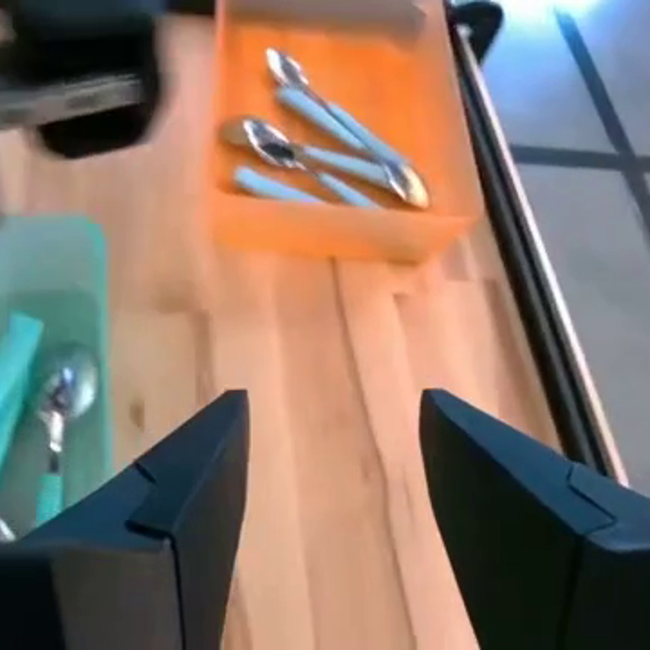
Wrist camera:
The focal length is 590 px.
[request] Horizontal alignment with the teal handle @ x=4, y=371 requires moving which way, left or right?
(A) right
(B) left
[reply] B
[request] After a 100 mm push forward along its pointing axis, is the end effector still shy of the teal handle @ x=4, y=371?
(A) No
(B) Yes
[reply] B
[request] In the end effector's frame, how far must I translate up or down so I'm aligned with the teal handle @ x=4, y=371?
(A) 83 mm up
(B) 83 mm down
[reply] B
